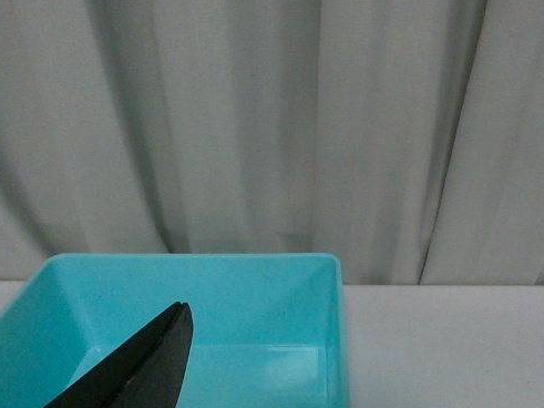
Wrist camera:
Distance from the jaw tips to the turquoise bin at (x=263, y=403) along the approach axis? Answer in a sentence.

That'd be 164 mm.

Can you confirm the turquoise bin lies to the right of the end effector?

No

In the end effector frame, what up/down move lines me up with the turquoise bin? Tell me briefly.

Roughly 255 mm down.

